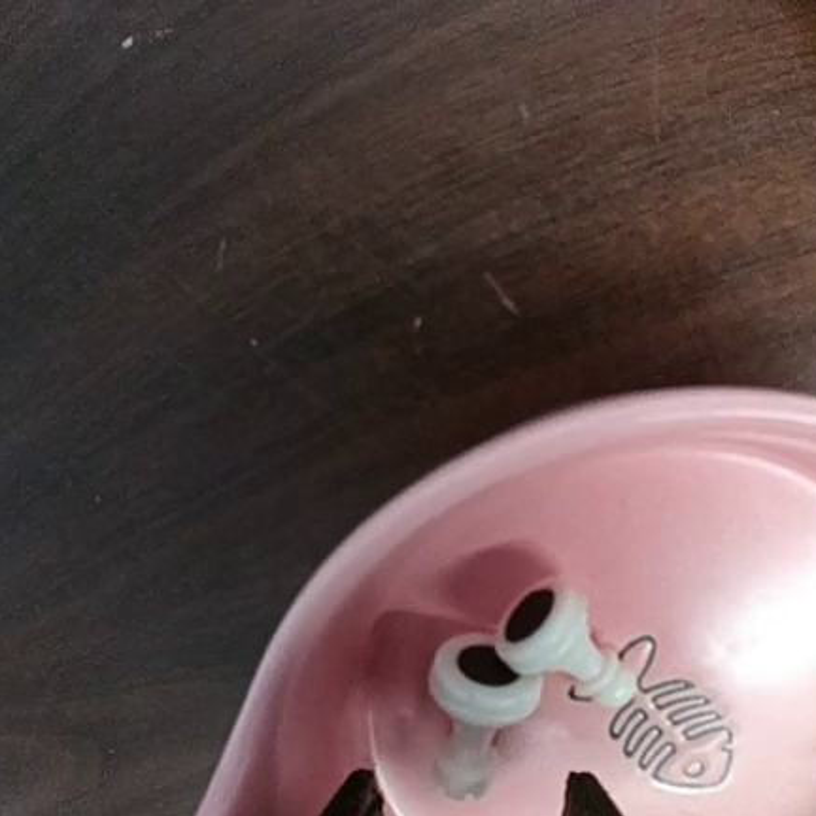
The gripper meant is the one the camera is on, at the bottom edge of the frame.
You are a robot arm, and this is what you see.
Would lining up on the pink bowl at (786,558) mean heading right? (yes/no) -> yes
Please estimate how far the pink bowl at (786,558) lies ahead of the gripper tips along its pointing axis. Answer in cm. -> About 1.6 centimeters along the axis.
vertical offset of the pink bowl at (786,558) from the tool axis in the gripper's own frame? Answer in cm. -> Move the gripper 3.6 centimeters up.
